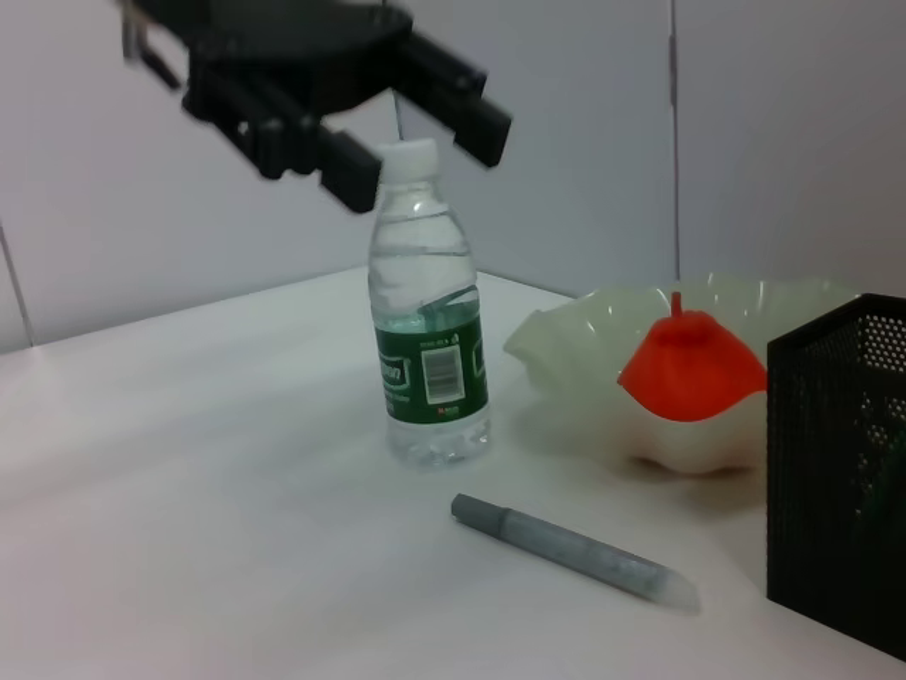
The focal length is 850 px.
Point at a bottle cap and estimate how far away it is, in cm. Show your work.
Pixel: (411, 162)
Endpoints: (407, 140), (411, 181)
Span in the image = sqrt((411 - 407)^2 + (181 - 140)^2) = 41 px
True span: about 2.0 cm
Depth = focal length * true span / span in the image = 850 * 2.0 / 41 = 41.5 cm
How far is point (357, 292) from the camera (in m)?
0.85
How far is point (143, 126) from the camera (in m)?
0.80
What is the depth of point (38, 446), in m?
0.56
